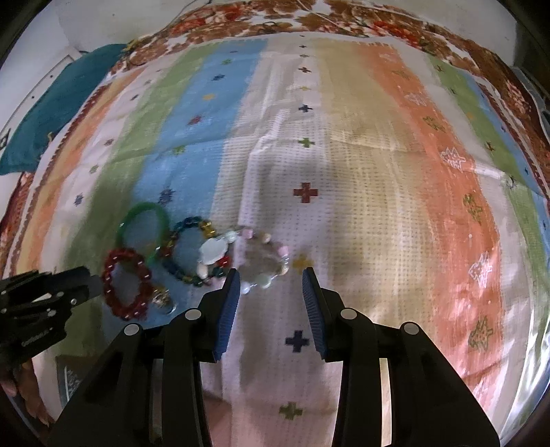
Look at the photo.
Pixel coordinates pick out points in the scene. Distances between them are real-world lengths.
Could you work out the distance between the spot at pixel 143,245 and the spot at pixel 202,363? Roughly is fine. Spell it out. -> thirteen centimetres
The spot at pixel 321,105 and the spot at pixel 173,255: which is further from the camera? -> the spot at pixel 321,105
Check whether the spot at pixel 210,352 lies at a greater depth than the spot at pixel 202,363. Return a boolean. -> false
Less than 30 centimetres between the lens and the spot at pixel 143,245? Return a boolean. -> true
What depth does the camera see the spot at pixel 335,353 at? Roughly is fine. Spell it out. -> six centimetres
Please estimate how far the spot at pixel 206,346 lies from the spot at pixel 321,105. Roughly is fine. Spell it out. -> twenty-six centimetres
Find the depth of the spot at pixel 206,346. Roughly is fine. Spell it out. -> six centimetres
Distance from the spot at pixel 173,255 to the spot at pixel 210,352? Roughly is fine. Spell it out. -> thirteen centimetres
